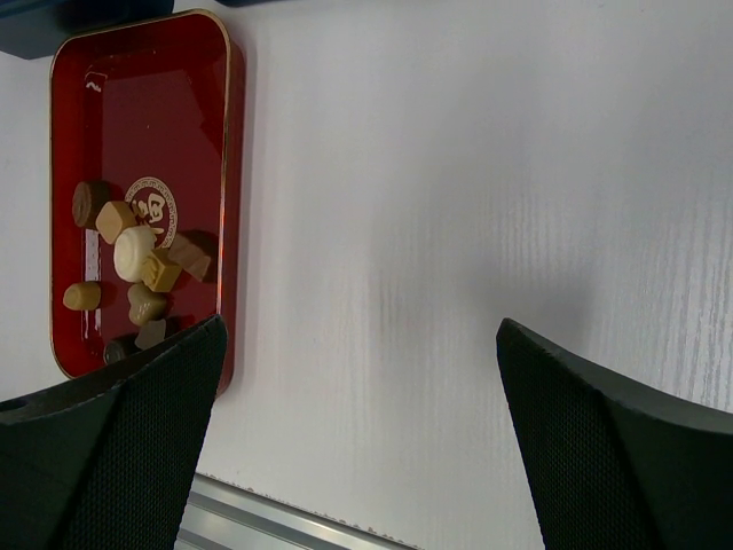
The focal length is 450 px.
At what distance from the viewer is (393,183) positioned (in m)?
0.22

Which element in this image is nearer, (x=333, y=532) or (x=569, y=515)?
(x=569, y=515)

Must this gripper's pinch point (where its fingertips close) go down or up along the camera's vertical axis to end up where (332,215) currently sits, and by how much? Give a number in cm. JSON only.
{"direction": "up", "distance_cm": 4.9}

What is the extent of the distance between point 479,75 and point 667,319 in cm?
13.1

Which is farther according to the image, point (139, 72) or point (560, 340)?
point (139, 72)

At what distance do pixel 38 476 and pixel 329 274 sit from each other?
0.600ft

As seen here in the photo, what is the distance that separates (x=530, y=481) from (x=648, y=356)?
3.71 inches

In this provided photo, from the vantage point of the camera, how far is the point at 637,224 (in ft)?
0.59

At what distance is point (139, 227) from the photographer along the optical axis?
0.30 meters

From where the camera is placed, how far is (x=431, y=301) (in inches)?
8.64

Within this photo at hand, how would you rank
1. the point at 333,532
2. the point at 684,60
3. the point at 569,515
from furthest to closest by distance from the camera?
the point at 333,532, the point at 684,60, the point at 569,515

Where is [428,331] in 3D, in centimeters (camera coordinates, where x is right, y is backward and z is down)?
(3.0, -22.1, 2.8)

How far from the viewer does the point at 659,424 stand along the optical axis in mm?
68

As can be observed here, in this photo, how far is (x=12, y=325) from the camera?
0.39m

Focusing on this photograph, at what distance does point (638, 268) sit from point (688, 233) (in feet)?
0.07

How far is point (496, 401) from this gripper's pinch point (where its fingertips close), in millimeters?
96

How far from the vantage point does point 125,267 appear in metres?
0.30

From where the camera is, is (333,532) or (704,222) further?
(333,532)

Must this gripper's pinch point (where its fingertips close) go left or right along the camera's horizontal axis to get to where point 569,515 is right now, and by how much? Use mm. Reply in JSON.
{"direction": "right", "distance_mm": 47}

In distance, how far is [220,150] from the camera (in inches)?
10.64

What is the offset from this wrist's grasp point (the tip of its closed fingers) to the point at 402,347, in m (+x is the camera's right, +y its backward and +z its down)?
(0.020, -0.078, 0.019)

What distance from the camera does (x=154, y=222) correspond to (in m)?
0.30

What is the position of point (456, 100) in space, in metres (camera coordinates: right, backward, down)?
(0.041, -0.208, -0.081)

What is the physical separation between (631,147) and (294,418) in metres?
0.22

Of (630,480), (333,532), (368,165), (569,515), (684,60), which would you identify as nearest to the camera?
(630,480)

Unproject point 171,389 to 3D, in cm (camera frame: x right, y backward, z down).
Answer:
(-4.8, -10.9, 2.8)

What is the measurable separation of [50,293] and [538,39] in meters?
0.35
